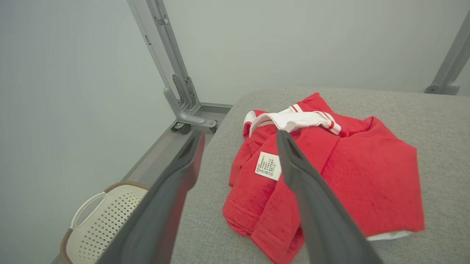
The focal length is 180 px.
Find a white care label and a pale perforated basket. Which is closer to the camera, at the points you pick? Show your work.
White care label: at (268, 165), depth ≈ 19.3 cm
Pale perforated basket: at (90, 235), depth ≈ 43.1 cm
Depths: 19.3 < 43.1
Closer: white care label
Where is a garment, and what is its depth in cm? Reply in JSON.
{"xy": [362, 160], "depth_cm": 17.4}
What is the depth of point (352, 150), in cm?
18.4
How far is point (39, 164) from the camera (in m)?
0.431
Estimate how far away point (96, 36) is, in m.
0.523
